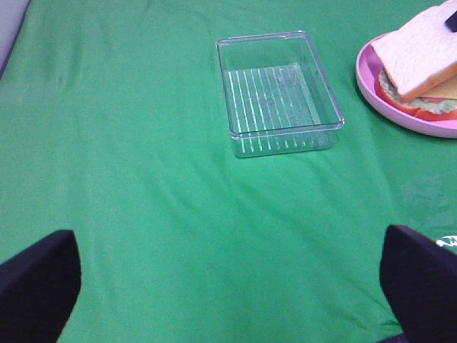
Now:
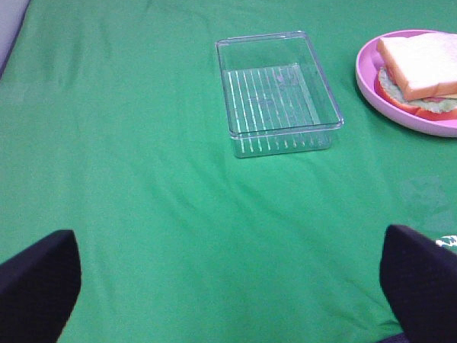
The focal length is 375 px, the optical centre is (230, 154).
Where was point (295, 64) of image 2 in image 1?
[295, 64]
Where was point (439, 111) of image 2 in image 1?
[440, 112]
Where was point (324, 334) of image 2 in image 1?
[325, 334]
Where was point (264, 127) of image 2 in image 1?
[265, 127]
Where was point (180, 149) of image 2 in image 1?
[180, 149]
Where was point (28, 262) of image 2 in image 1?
on the gripper
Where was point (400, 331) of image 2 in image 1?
[400, 331]
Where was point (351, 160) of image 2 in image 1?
[352, 160]
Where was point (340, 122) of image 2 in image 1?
[340, 122]
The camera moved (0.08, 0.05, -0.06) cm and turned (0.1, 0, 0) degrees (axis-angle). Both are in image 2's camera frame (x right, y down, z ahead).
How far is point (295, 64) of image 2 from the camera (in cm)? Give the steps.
In image 1: (295, 64)
Lens distortion: small
With the camera's turn undone = (295, 64) rotated by (-0.1, 0, 0) degrees = (295, 65)
Shift in y = 65 - 64 = 1 px, too small to triangulate
Estimated depth ≈ 57.3 cm
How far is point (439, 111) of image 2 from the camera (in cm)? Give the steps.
In image 1: (440, 112)
Lens distortion: small
With the camera's turn undone = (440, 112) rotated by (-0.1, 0, 0) degrees = (440, 113)
Shift in y = 113 - 111 = 2 px, too small to triangulate
Estimated depth ≈ 47.1 cm
